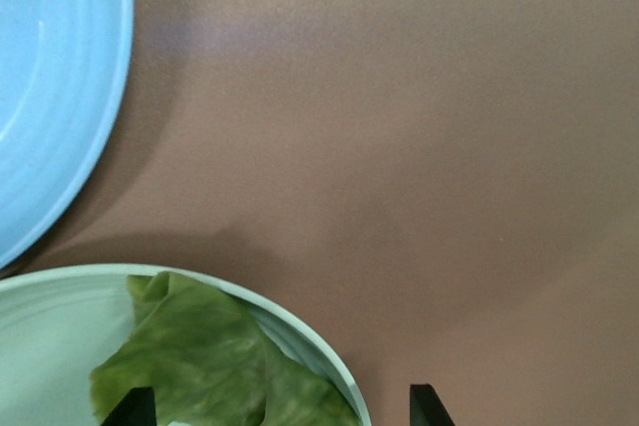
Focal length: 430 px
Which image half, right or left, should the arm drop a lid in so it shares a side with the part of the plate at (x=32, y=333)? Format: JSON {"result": "left"}
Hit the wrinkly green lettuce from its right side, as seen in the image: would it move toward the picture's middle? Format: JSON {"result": "no"}
